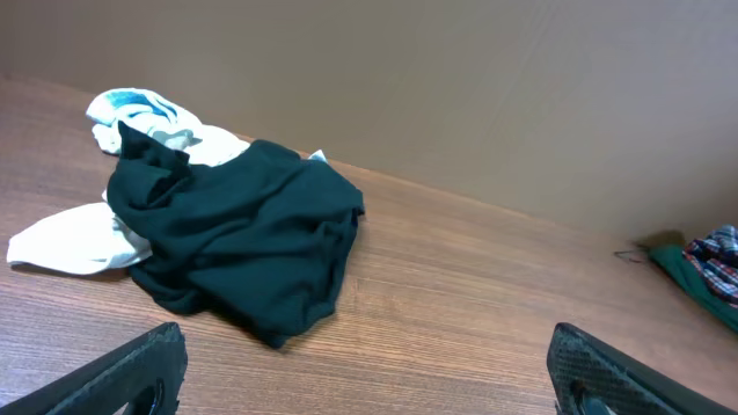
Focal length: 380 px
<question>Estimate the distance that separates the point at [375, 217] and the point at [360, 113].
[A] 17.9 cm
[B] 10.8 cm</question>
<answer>[A] 17.9 cm</answer>
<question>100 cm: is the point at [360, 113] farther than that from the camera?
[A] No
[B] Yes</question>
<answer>[A] No</answer>
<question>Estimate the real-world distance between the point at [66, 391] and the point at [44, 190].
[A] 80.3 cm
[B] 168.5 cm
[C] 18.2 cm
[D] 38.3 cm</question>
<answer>[D] 38.3 cm</answer>
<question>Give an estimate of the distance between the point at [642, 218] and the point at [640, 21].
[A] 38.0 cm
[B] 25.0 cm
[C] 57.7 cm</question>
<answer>[A] 38.0 cm</answer>
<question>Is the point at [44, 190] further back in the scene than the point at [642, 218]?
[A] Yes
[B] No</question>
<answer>[B] No</answer>
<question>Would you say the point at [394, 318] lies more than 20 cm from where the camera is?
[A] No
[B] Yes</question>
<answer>[B] Yes</answer>
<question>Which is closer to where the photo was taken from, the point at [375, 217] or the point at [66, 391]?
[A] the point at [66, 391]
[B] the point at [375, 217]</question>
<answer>[A] the point at [66, 391]</answer>
